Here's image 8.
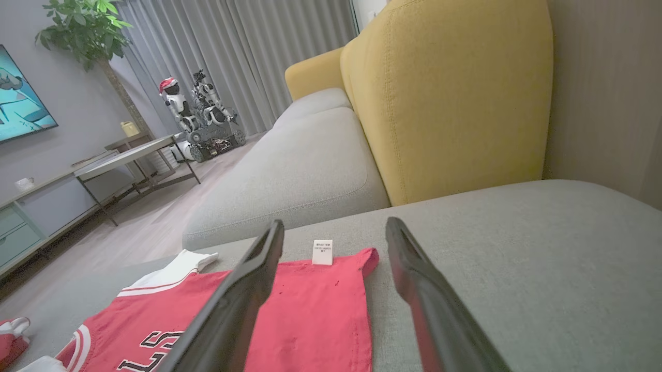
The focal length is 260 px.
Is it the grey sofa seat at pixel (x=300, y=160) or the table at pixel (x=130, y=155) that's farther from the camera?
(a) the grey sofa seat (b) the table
b

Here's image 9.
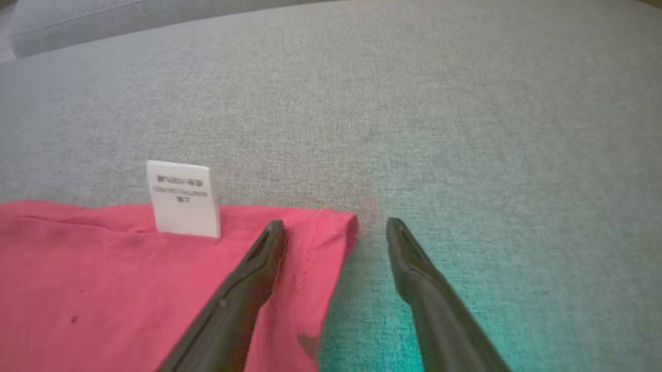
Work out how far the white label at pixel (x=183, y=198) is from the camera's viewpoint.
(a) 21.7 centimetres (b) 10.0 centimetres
b

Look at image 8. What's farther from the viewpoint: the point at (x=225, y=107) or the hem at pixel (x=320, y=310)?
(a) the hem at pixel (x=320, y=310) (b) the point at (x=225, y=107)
b

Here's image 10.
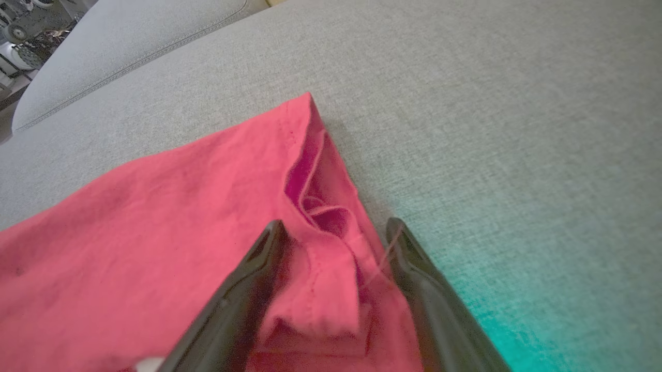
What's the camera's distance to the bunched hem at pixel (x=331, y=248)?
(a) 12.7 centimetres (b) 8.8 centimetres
b

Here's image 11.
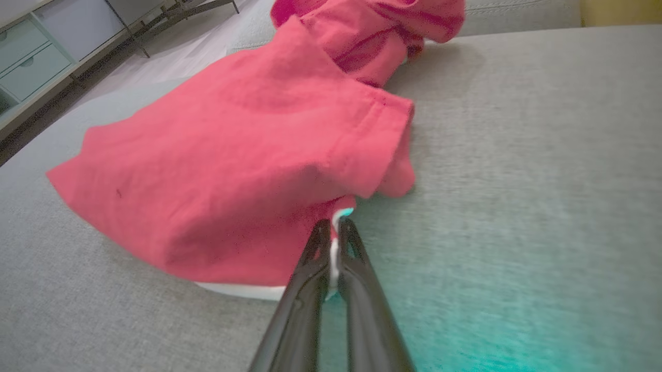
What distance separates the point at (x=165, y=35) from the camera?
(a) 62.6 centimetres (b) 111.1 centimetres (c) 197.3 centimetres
c

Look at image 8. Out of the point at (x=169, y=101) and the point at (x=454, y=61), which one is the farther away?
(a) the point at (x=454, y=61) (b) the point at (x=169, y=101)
b

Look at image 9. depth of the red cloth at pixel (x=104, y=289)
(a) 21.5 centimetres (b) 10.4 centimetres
b

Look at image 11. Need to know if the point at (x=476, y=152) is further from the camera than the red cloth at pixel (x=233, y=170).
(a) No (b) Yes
b

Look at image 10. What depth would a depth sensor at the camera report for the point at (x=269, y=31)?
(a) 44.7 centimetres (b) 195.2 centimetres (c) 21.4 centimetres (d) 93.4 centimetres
c

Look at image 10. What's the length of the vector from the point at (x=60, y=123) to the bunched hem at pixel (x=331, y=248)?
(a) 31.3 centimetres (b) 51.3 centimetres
a

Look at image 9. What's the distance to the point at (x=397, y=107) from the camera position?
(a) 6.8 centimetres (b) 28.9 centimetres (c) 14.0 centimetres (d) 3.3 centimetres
c

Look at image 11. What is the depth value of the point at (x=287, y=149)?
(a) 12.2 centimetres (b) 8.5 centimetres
b

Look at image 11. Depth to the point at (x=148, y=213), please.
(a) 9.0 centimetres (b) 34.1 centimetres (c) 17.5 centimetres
a

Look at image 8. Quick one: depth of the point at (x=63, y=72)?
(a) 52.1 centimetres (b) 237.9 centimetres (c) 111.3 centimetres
b

